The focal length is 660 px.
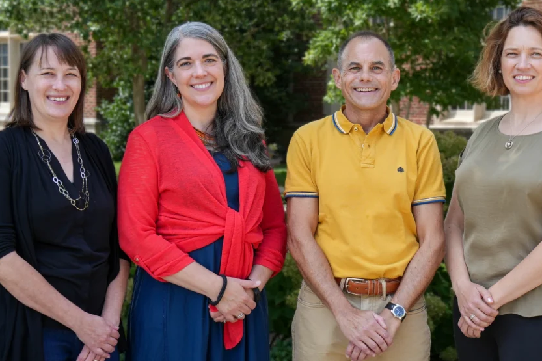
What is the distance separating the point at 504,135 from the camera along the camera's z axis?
106 inches

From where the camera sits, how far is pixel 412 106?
15348 millimetres

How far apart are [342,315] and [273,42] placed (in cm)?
1252

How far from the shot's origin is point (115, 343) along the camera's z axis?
2665mm

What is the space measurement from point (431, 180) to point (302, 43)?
47.8 feet

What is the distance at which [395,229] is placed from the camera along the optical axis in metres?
2.86

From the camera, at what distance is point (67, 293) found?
256 centimetres

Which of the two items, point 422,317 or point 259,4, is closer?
point 422,317

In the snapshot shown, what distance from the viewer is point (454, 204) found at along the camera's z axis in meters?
2.93

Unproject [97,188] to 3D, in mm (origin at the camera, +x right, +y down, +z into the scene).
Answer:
(-701, 31, 2703)

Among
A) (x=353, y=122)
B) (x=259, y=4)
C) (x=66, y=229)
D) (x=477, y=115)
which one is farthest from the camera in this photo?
(x=477, y=115)

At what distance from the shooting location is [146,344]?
2714 millimetres

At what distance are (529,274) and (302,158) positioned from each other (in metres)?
1.07

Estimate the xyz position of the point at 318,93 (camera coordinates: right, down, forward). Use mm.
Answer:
(1276, -2342, 17765)

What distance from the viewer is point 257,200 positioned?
2829 millimetres

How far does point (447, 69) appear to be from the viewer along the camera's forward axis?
10465 mm

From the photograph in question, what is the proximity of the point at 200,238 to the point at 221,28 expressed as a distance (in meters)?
10.1

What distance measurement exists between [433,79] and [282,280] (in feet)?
21.7

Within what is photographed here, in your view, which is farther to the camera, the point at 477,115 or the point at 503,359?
the point at 477,115

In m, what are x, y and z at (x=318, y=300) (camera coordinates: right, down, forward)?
(0.21, 0.53, 2.95)

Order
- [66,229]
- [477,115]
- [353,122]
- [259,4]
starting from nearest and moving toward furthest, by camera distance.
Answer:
[66,229] → [353,122] → [259,4] → [477,115]

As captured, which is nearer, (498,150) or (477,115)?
(498,150)

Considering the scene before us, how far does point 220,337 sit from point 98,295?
52cm
